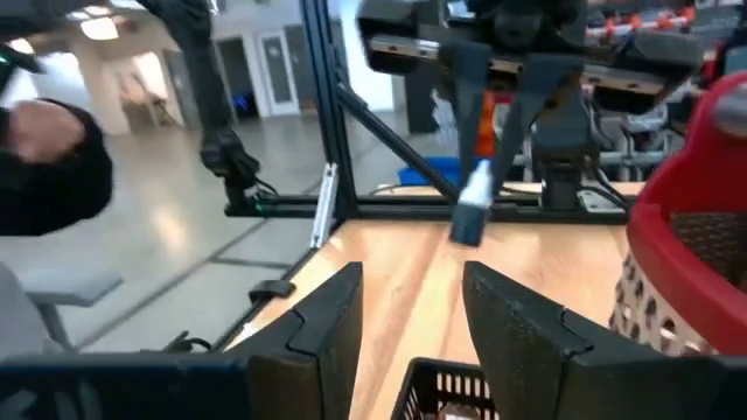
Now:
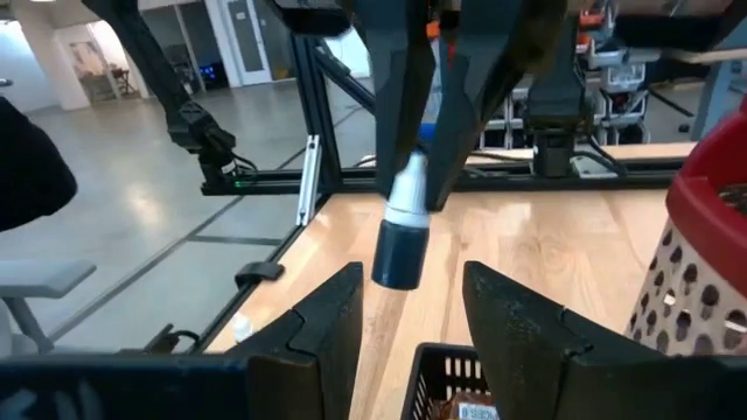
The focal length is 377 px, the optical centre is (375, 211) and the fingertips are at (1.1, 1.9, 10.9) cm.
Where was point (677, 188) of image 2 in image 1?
[633, 214]
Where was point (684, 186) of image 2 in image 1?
[638, 212]
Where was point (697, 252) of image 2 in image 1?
[649, 280]
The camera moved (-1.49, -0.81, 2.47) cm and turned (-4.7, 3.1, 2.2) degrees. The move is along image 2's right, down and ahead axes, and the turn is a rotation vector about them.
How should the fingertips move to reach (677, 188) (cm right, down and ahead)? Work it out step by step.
Same point in image 1: (633, 214)
Lens distortion: small
With the camera's turn undone = (633, 214) rotated by (4.7, -3.1, -2.2) degrees = (604, 174)
Parallax in x = 604 - 677 = -73 px
Pixels from centre = 604 - 375 = 229 px
Depth = (focal length * move right - pixels from centre * move ahead) / parallax = (377 * (-1.49) - 229 * 2.47) / (-73) = (-561.73 - 565.63) / (-73) = -1127.36 / (-73) = 15.4 cm
Right of the camera ≈ 12.5 cm
Down from the camera ≈ -1.0 cm
From the fingertips = (right, down, depth) - fingertips = (12.5, -1.0, 15.4) - (1.1, 1.9, 10.9) = (11.4, -2.9, 4.5) cm
Between the fingers? no
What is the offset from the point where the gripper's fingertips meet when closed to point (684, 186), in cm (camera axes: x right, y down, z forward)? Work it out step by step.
Same point in image 1: (638, 212)
Lens distortion: small
With the camera's turn undone = (638, 212) rotated by (4.7, -3.1, -2.2) degrees = (609, 172)
Parallax in x = 609 - 684 = -75 px
Pixels from centre = 609 - 375 = 234 px
Depth = (focal length * move right - pixels from centre * move ahead) / parallax = (377 * (-1.49) - 234 * 2.47) / (-75) = (-561.73 - 577.98) / (-75) = -1139.71 / (-75) = 15.2 cm
Right of the camera ≈ 12.7 cm
Down from the camera ≈ -1.0 cm
From the fingertips = (right, down, depth) - fingertips = (12.7, -1.0, 15.2) - (1.1, 1.9, 10.9) = (11.6, -2.9, 4.3) cm
Between the fingers? no
